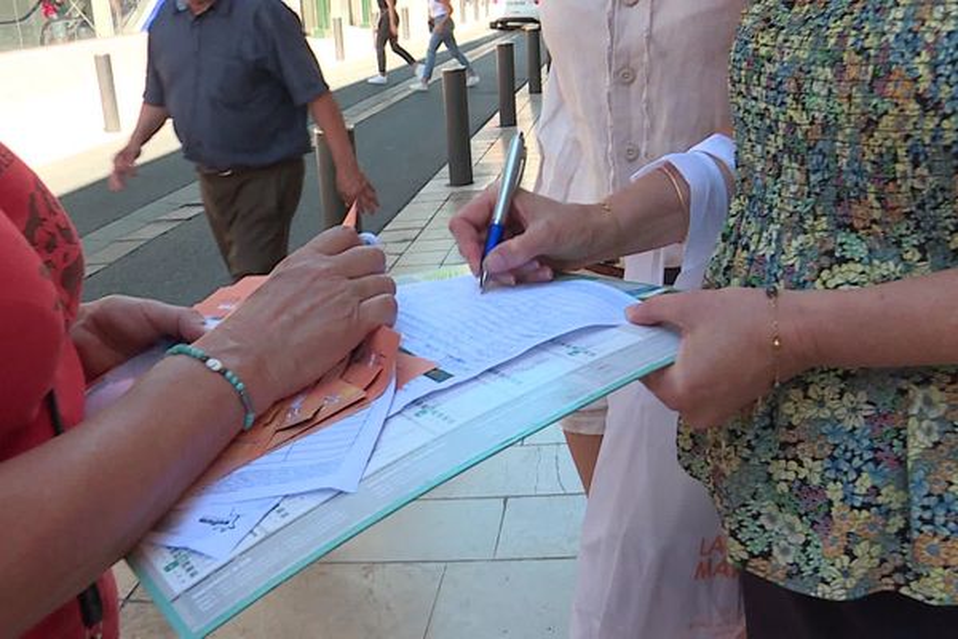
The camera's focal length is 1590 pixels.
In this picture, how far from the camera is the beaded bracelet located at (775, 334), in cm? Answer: 109.3 cm
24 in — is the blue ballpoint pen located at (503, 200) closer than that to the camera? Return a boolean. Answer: false
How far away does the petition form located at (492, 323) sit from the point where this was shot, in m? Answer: 1.207 m
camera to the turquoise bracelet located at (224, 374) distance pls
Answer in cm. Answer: 106.2 cm
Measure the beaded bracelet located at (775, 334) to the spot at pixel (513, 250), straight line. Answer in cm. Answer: 28.6 cm
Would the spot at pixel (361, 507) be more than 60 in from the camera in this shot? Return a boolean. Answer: false
